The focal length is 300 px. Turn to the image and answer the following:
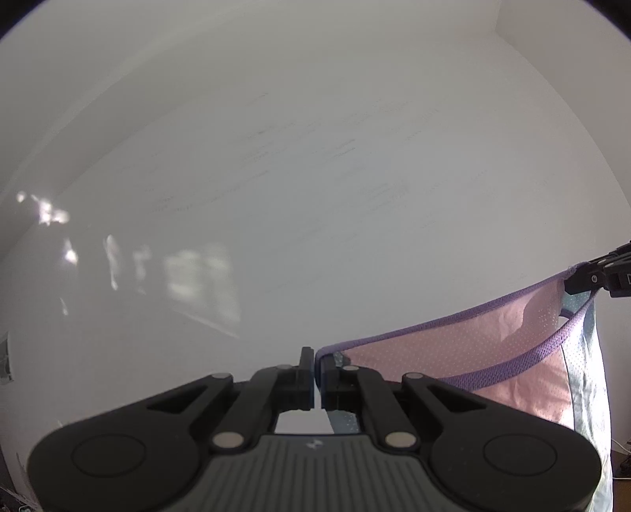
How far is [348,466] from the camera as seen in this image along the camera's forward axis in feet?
0.175

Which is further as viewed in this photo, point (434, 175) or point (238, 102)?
point (238, 102)

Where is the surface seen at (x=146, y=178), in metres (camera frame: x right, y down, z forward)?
(-0.713, -0.451, 1.031)

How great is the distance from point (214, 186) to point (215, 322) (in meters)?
0.477

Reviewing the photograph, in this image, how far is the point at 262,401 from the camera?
0.261ft

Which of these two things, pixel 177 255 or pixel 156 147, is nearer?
pixel 177 255

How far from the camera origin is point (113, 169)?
109.0cm

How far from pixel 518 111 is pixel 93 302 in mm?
1927

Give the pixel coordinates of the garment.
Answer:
(493,347)

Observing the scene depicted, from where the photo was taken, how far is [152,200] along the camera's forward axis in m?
1.003

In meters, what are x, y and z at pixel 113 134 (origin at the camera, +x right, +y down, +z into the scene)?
(-1.023, -0.768, 1.077)

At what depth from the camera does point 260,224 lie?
901 mm

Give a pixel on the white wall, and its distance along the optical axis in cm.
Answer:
(316, 158), 90.3 cm

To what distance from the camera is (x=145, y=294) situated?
942mm

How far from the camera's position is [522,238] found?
75.3 cm

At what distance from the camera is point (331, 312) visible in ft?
2.693

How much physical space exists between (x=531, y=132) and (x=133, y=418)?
4.264ft

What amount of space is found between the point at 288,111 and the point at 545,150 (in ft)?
3.289
